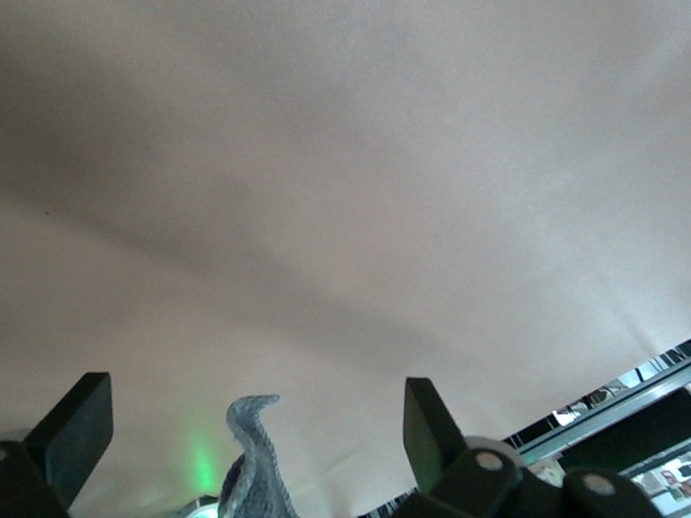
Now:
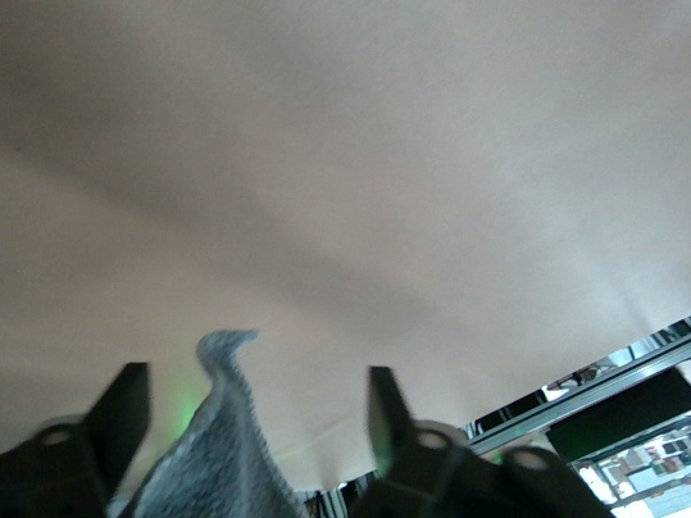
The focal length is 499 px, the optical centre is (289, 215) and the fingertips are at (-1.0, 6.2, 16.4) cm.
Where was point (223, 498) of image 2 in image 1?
out of view
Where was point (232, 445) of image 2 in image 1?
[266, 508]
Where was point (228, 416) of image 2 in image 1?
[262, 480]
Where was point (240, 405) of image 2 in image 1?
[268, 466]
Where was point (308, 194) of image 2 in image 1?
[314, 240]
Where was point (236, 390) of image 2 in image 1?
[262, 451]
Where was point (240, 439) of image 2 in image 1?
[271, 499]
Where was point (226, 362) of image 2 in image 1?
[251, 423]
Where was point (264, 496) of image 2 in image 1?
out of view
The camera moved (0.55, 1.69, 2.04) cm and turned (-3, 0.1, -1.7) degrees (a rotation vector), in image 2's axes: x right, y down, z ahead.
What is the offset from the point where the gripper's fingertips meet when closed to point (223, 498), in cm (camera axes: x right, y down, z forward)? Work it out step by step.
In image 1: out of view, so can't triangulate
Depth by eye ≈ 17.4 cm
Right of the camera = (x - centre x) · depth / focal length = (223 - 289) · 17.4 / 499 = -2.3 cm
Down from the camera = (y - centre y) · depth / focal length = (498 - 215) · 17.4 / 499 = 9.9 cm
Offset = (right, down, depth) - fingertips = (-2.3, 9.9, 17.4) - (-1.0, 6.2, 16.4) = (-1.3, 3.7, 1.0) cm
If I closed now, would that point be between the fingertips? no
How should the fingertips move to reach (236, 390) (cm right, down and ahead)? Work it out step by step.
In image 1: (262, 451)
Lens distortion: small, but the point shifts too little to triangulate reliably
Depth by eye ≈ 19.4 cm
Right of the camera = (x - centre x) · depth / focal length = (236 - 289) · 19.4 / 499 = -2.1 cm
Down from the camera = (y - centre y) · depth / focal length = (390 - 215) · 19.4 / 499 = 6.8 cm
Offset = (right, down, depth) - fingertips = (-2.1, 6.8, 19.4) - (-1.0, 6.2, 16.4) = (-1.1, 0.6, 3.0) cm
If I closed now, would that point be between the fingertips? no
